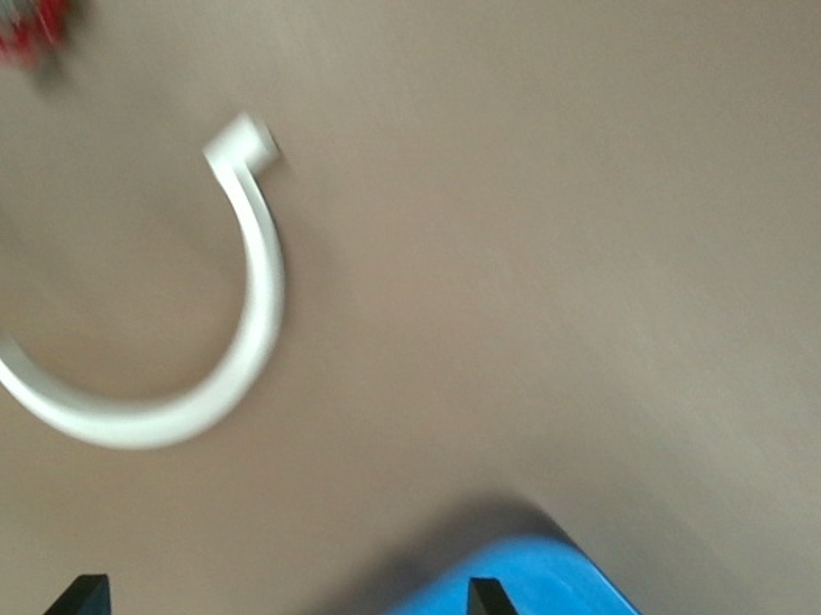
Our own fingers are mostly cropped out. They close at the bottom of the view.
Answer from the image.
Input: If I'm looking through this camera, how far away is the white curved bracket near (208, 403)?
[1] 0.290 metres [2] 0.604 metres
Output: [1]
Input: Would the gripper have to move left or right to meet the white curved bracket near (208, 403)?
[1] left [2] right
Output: [1]
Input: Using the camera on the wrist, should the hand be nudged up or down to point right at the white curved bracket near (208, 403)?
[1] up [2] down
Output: [1]
